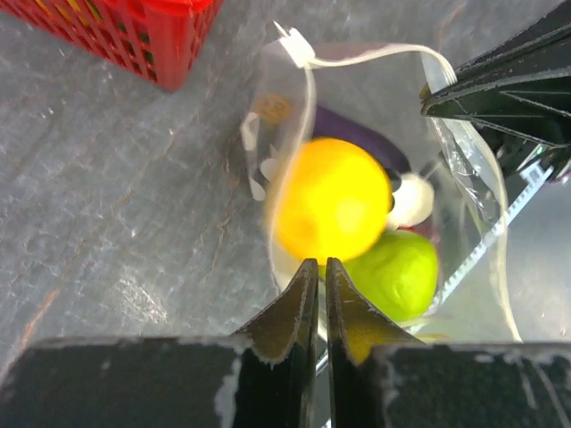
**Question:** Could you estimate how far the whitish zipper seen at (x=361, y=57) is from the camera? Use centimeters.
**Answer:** 17.8 centimeters

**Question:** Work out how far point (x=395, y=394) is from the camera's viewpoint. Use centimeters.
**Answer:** 3.0 centimeters

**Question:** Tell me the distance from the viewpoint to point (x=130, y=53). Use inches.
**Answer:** 12.7 inches

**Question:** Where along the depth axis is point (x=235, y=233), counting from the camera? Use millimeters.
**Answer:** 404 millimeters

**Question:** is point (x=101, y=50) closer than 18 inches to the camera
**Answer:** yes

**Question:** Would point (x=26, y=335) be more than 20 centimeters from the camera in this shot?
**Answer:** yes

